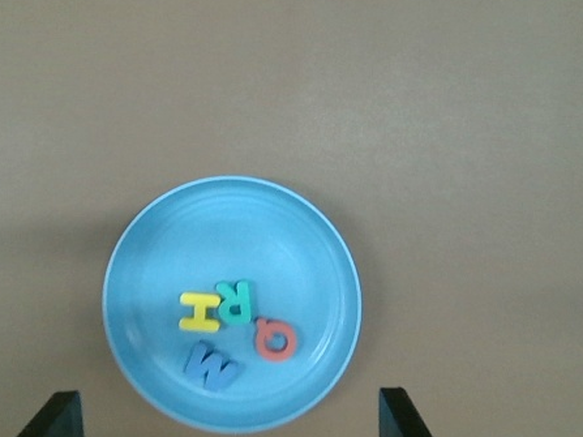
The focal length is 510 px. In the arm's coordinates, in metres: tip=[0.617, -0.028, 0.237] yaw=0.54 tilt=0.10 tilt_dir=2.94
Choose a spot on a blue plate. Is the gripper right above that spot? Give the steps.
Blue plate: at (228, 230)
Spot straight below the gripper: (270, 272)
Error right in the image ≈ -0.033 m
Error up in the image ≈ 0.034 m
Image right, in the arm's axes = (cos(yaw), sin(yaw)) = (cos(0.54), sin(0.54)) = (0.858, 0.514)
Image up, in the arm's axes = (-sin(yaw), cos(yaw)) = (-0.514, 0.858)
Move = error right × image right + error up × image up = -0.033 × (0.858, 0.514) + 0.034 × (-0.514, 0.858) = (-0.046, 0.012) m
New position = tip + move = (0.617, -0.028) + (-0.046, 0.012) = (0.571, -0.016) m
Length of the move = √((-0.046)² + 0.012²) = 0.048 m
Lined up (within 0.02 m)? 0.048 ≥ 0.02, so no
